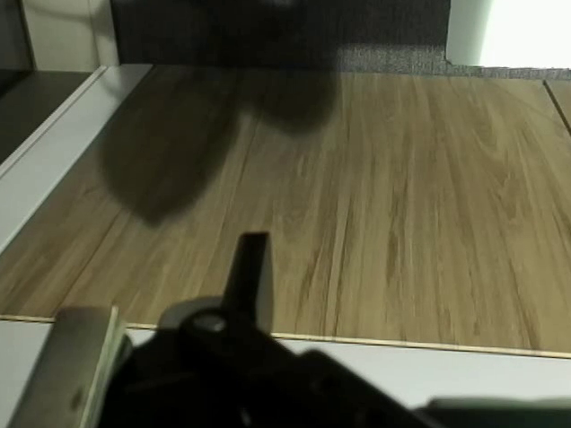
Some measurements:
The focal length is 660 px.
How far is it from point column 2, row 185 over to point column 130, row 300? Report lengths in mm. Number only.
262
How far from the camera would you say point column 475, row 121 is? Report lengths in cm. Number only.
85.4
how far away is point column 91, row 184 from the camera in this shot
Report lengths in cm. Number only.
74.5
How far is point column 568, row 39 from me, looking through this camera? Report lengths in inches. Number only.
22.4
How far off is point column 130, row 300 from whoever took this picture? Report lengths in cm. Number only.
58.6
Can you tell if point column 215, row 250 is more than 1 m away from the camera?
no
